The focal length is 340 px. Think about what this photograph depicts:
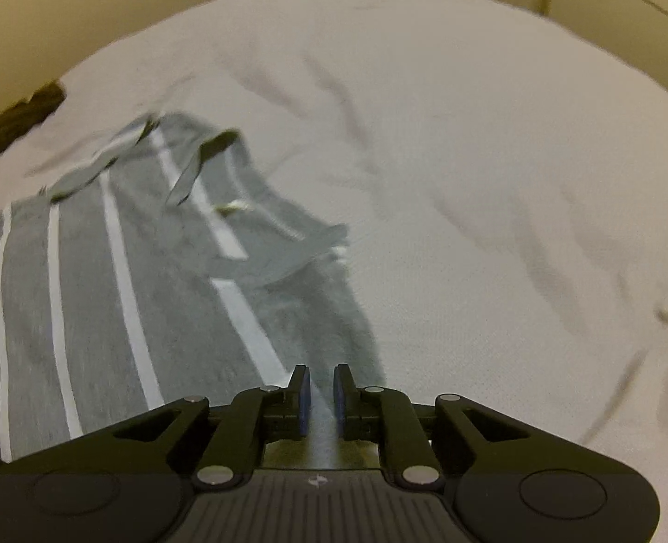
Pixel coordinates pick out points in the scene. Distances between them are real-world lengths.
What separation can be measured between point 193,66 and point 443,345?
18.73 inches

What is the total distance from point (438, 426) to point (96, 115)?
0.555 metres

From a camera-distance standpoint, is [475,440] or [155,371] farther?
[155,371]

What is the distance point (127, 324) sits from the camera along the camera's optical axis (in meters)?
0.206

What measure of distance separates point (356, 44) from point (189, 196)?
0.287 m

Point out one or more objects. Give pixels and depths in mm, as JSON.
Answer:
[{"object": "bed", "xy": [484, 190], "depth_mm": 236}]

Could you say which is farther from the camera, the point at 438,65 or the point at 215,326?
the point at 438,65

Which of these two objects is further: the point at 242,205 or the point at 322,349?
the point at 242,205

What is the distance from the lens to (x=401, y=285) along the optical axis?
198 mm

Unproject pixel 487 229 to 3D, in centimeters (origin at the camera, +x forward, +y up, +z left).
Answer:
(21.8, 2.9, -10.3)

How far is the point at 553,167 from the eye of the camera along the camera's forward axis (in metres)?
0.244

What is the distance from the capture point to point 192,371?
0.184m

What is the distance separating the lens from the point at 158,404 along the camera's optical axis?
6.92 inches

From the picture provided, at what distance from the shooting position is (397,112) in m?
0.291

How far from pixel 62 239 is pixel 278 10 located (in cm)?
47.7

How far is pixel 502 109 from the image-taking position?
0.944 feet

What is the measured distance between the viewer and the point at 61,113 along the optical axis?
427 mm

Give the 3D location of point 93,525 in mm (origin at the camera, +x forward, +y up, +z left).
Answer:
(31, -37, 36)
